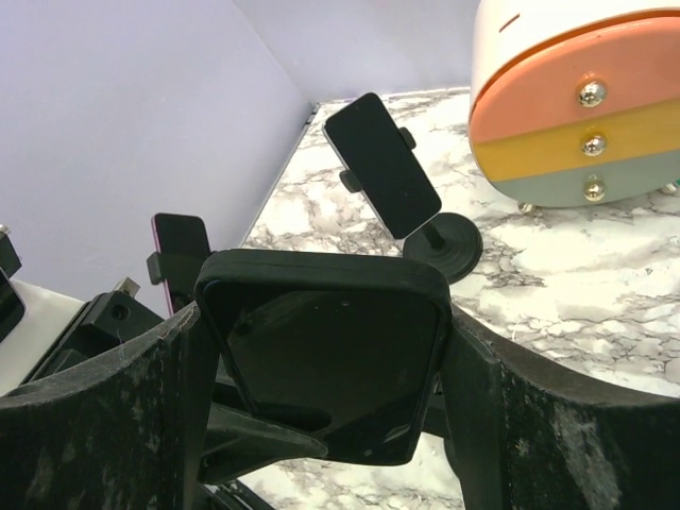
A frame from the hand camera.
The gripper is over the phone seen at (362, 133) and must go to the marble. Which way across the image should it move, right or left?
right

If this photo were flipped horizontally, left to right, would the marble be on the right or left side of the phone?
left

